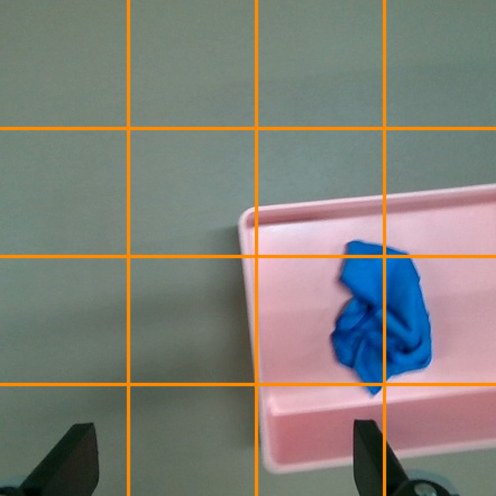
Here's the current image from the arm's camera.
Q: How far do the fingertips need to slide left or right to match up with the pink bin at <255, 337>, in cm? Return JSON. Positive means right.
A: {"right_cm": 1.4}
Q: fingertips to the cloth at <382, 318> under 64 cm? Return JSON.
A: {"estimate": true}
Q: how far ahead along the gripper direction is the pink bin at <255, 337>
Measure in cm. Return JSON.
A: {"estimate_cm": 23.2}
